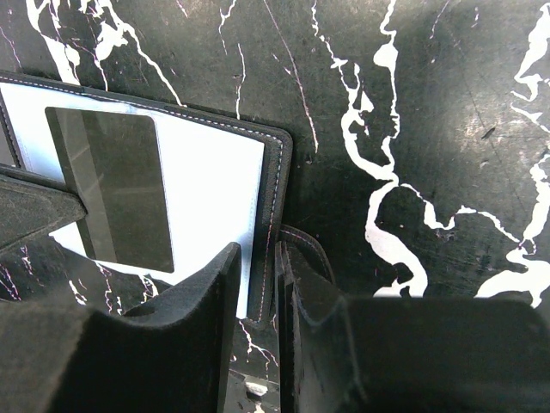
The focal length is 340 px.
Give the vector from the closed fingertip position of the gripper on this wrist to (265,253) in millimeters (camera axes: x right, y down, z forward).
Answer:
(4, 3, 2)

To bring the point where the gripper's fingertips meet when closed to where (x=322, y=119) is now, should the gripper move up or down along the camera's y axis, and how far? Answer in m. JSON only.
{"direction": "up", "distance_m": 0.049}

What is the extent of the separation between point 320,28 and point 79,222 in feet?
0.527

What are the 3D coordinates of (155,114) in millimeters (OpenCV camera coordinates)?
(-50, -40, 141)

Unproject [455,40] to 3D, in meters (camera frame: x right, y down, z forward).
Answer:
(0.052, -0.049, 0.097)

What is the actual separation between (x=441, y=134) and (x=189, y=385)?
0.102 m

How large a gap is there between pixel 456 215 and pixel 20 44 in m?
0.206

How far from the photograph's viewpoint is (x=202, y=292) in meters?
0.085

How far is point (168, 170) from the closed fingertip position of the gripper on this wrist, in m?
0.053

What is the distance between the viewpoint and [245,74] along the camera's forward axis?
0.124 m

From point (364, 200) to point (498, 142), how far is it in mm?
47

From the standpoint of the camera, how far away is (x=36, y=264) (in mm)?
247

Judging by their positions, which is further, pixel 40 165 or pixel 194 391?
pixel 40 165

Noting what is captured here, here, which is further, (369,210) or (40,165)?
(40,165)

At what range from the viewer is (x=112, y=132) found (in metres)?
0.151

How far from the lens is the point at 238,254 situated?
142 millimetres

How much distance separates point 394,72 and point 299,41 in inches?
1.29

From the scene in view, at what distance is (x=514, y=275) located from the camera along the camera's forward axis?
4.74 inches

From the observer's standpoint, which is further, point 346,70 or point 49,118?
point 49,118

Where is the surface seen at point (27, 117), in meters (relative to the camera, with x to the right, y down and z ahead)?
(-0.122, -0.045, 0.165)

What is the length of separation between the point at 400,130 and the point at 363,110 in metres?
0.014

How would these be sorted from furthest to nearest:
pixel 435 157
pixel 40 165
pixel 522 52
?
pixel 40 165, pixel 435 157, pixel 522 52

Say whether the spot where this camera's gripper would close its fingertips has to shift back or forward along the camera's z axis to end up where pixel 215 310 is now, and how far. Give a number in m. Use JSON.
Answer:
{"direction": "back", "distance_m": 0.065}

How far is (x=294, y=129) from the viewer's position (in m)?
0.127

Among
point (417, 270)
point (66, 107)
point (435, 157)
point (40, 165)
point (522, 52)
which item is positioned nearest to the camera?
point (522, 52)

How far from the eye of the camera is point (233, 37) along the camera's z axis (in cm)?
12.0

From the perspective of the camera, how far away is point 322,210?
5.42 inches
